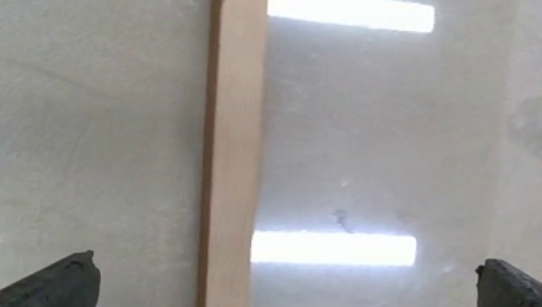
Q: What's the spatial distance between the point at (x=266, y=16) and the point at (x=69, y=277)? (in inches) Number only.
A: 4.7
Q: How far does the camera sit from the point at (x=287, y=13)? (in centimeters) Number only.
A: 21.8
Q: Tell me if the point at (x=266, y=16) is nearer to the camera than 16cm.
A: no
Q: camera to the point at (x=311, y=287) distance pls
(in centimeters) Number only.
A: 24.5
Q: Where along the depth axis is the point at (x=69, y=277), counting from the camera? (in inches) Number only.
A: 5.1
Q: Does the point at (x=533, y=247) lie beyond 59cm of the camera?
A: no
